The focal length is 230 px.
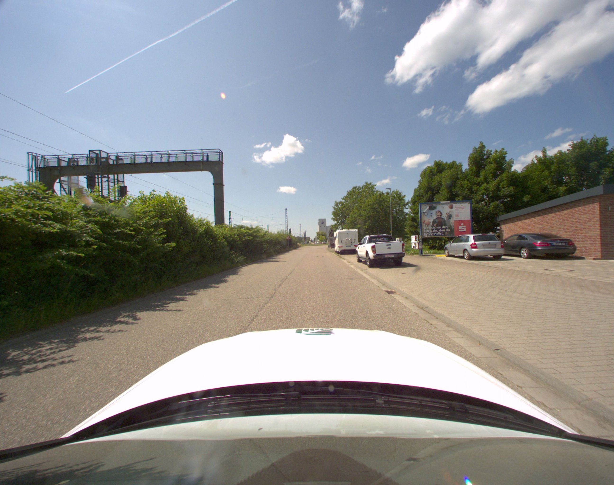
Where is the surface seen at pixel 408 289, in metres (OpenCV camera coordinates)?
(2.87, 1.43, 6.83)

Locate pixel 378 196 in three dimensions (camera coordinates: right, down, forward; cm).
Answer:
(920, -599, 3151)

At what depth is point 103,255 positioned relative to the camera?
5678mm

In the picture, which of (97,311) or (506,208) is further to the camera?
(506,208)

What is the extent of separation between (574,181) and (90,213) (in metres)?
28.8

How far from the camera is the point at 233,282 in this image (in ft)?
28.8

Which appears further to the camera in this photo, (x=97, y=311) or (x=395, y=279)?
(x=395, y=279)

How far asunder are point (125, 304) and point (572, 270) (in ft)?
46.3

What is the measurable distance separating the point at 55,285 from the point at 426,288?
9.13m

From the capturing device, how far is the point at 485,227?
1874 cm

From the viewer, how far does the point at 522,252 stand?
12.6 metres

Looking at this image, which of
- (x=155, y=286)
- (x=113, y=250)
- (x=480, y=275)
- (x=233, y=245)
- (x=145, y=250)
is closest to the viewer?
(x=113, y=250)

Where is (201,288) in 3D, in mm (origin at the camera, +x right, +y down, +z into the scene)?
(-3756, 1607, 7877)

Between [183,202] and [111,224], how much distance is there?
143 inches

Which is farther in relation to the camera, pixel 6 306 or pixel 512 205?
pixel 512 205

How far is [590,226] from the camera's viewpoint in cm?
1109

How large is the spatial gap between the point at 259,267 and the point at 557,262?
1469cm

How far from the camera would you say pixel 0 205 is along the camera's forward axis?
4267 mm

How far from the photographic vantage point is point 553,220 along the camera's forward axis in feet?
43.2

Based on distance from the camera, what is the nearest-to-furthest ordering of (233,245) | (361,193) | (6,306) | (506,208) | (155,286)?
(6,306) < (155,286) < (233,245) < (506,208) < (361,193)

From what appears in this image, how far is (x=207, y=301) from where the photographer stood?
19.8 feet

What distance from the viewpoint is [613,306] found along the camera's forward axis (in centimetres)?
433

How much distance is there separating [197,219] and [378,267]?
9.54 metres
